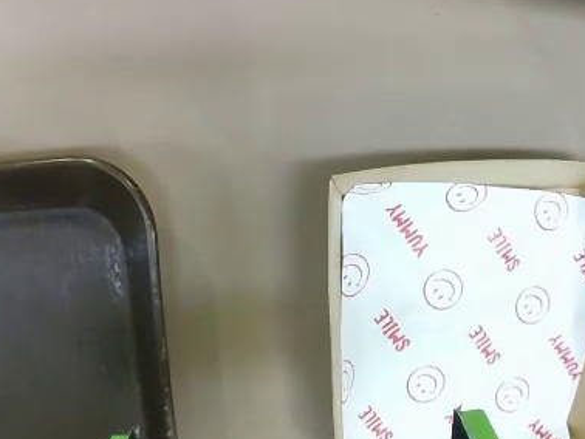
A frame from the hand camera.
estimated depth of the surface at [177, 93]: 9 inches
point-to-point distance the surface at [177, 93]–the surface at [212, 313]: 4 inches
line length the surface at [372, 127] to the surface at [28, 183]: 6 inches
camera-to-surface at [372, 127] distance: 9 inches
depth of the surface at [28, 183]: 8 inches
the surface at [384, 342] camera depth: 9 inches
